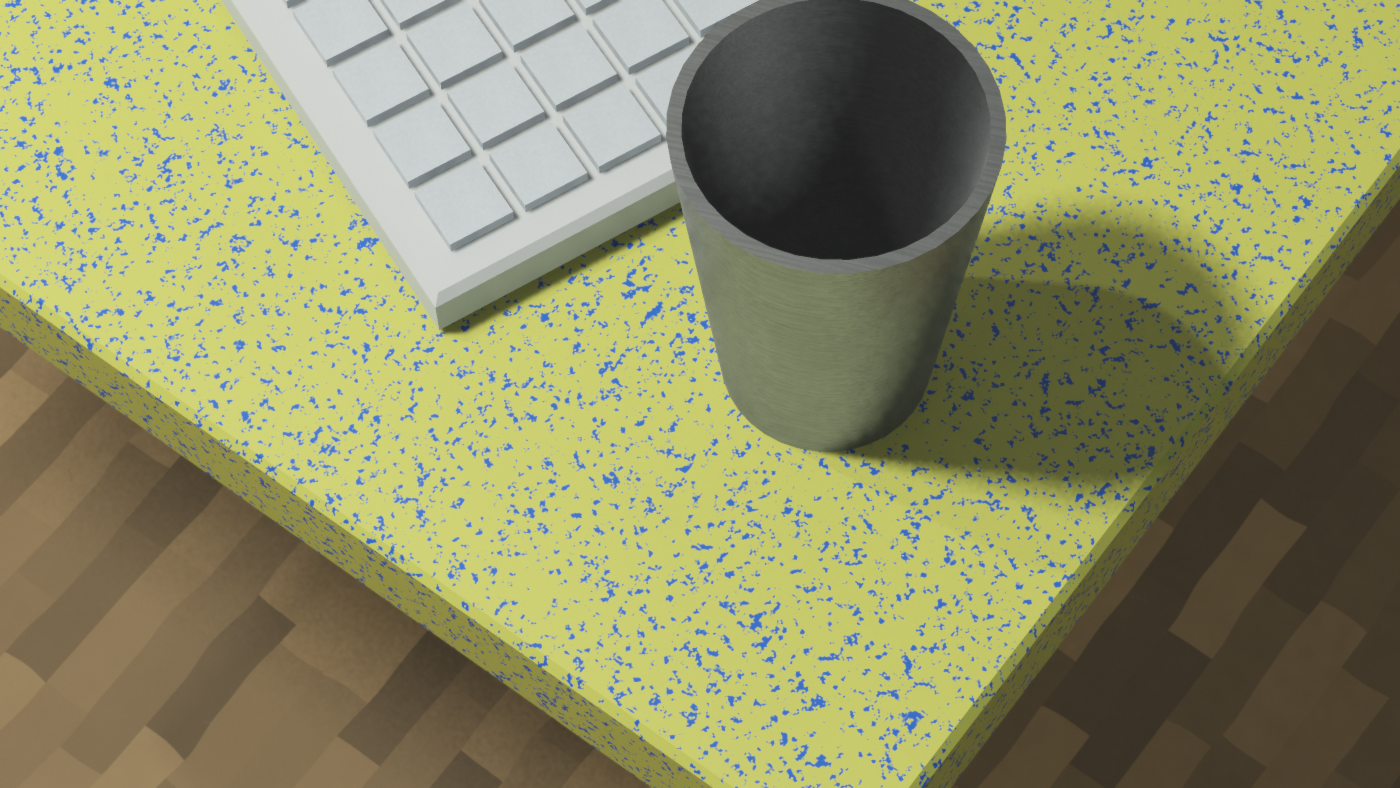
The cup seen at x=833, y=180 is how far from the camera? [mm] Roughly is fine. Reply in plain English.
Estimated at 708 mm.
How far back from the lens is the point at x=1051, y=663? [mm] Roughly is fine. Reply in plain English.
Close to 1428 mm.
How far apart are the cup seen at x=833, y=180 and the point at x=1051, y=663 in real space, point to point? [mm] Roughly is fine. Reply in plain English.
The distance is about 748 mm.
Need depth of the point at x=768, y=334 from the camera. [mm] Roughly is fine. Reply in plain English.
Roughly 666 mm from the viewpoint.
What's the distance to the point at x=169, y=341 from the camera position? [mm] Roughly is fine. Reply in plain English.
Maybe 733 mm.
